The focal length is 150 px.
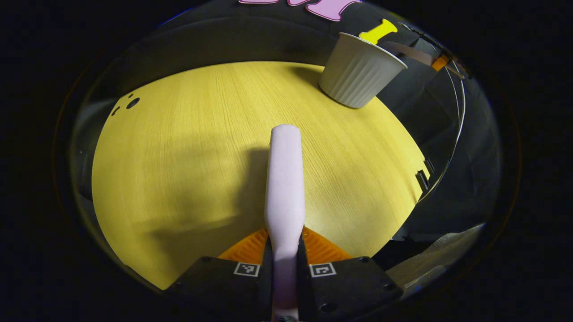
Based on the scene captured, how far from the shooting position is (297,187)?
0.371 feet

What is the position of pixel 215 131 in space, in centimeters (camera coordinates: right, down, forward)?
(-10.4, -5.4, 18.8)

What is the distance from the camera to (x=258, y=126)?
20.9 centimetres

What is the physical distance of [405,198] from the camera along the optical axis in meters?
0.233

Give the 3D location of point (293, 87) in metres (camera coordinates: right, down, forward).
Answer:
(0.017, -0.194, 0.279)

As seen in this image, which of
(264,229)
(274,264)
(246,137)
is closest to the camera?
(274,264)

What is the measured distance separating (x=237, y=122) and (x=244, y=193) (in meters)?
0.122

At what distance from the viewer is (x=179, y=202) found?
0.445 ft

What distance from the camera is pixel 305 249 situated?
0.291 ft

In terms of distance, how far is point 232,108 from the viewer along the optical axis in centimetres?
21.3

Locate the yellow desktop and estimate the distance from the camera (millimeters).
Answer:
[179, 170], 152 millimeters

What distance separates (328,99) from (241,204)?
305mm

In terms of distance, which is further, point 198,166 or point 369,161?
point 369,161

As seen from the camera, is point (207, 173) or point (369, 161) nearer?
point (207, 173)

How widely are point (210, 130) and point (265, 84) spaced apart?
0.554ft

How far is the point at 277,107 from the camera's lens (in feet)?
0.777

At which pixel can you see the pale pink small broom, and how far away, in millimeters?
(284, 179), 116 millimeters

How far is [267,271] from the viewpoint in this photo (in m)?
0.065

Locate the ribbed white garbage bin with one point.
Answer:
(360, 71)

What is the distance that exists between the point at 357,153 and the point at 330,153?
0.063m
